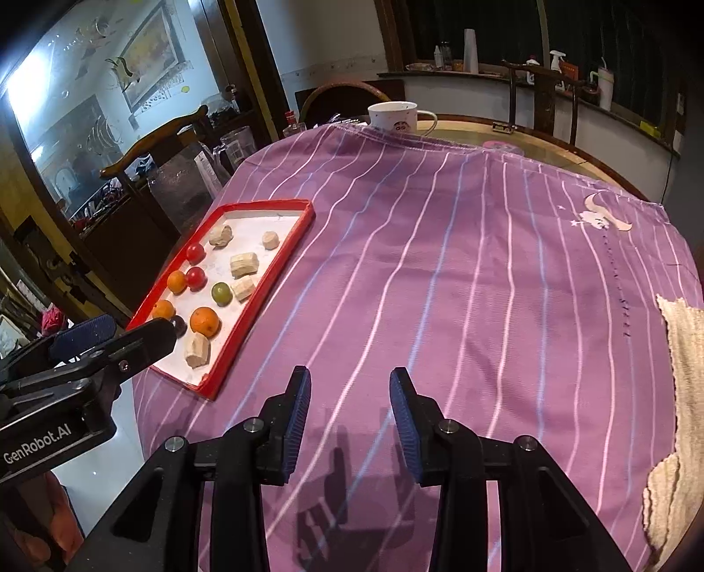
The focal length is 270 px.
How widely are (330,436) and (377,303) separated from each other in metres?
0.137

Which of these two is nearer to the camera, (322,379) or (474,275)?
(322,379)

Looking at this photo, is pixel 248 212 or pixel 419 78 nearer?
pixel 248 212

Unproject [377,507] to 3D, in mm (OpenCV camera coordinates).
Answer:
(23, 153, 159)

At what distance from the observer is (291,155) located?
0.476 meters

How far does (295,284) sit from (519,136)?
0.810 meters

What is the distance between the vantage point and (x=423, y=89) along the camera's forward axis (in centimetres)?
116.2

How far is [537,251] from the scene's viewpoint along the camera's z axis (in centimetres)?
27.0

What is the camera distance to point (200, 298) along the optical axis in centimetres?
33.5

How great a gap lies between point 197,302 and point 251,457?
0.326m

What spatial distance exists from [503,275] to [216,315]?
0.326 m

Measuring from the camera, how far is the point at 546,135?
0.596 meters

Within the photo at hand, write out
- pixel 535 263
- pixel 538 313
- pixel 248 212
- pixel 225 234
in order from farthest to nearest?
pixel 248 212, pixel 225 234, pixel 535 263, pixel 538 313

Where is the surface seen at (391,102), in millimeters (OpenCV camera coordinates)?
(97, -440, 469)

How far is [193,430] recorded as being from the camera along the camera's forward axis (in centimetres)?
22.2

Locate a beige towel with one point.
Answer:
(678, 396)

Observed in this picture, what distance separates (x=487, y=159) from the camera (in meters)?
0.392

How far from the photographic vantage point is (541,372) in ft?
0.629
